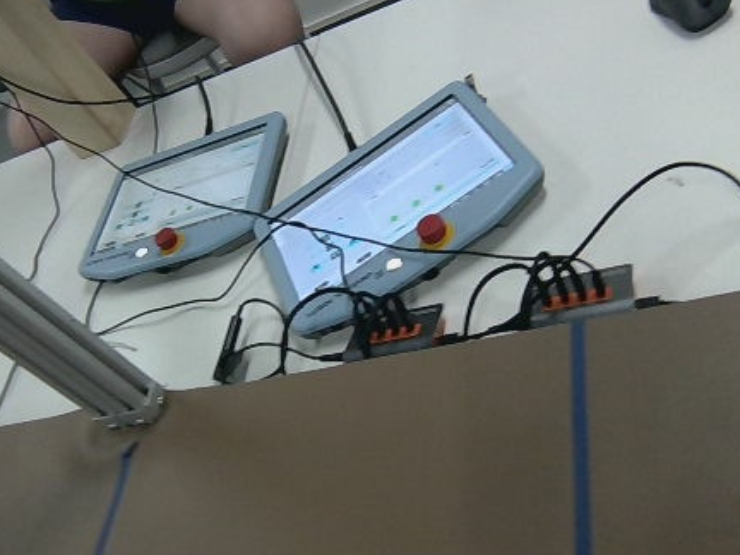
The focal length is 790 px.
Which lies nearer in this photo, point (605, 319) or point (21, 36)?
point (605, 319)

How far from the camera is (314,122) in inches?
42.58

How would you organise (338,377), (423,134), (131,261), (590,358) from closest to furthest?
(590,358)
(338,377)
(423,134)
(131,261)

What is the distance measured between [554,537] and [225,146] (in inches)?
30.34

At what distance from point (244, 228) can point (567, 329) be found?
19.76 inches

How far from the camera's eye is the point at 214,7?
4.524 ft

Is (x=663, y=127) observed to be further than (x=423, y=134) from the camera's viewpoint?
No

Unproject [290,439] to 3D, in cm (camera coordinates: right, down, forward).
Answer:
(-6.3, 12.9, 62.5)

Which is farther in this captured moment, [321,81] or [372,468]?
[321,81]

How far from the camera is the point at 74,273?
114.6 centimetres

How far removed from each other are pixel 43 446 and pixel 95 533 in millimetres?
145

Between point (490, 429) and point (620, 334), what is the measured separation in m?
0.110

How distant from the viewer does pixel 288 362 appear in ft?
2.660

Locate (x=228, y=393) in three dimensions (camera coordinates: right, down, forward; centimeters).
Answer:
(-12.4, 10.2, 68.9)

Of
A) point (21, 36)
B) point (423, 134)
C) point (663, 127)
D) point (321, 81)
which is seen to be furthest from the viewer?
point (21, 36)

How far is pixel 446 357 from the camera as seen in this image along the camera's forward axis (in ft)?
1.977

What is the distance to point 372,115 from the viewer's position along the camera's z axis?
1028mm

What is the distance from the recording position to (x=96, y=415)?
0.705 meters

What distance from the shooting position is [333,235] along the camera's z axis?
87.3cm

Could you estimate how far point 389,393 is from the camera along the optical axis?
1.991 feet

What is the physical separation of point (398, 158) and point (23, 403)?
57.7 centimetres

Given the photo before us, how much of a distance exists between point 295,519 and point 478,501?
0.467ft

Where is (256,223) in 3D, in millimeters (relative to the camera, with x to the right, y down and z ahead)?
(-137, -65, 953)
